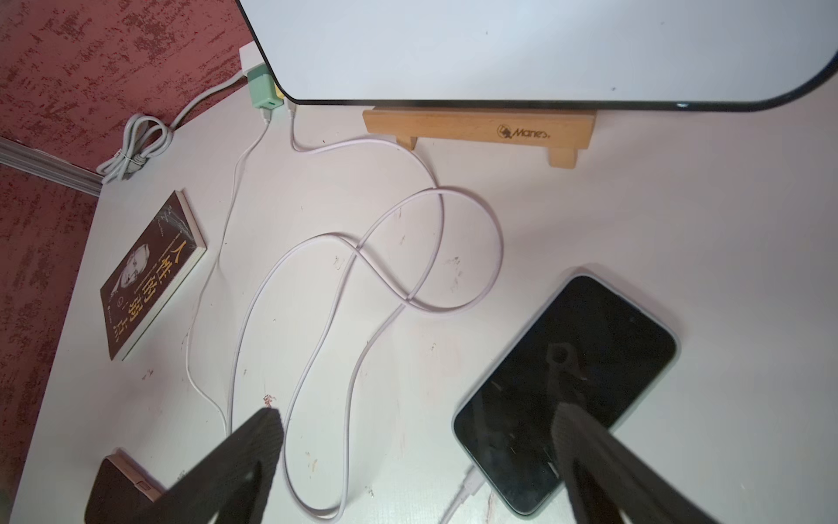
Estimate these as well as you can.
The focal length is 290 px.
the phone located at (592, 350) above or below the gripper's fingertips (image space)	above
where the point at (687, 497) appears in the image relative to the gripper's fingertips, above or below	below
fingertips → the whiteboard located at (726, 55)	23.0 cm
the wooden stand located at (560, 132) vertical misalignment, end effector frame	up: 7.0 cm
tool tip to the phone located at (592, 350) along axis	8.9 cm
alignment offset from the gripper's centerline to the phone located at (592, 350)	right: 11.8 cm / down: 5.2 cm
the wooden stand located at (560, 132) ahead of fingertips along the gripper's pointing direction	15.3 cm
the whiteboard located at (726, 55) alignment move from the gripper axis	right: 16.3 cm / up: 10.8 cm
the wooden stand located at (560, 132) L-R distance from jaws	right: 9.8 cm
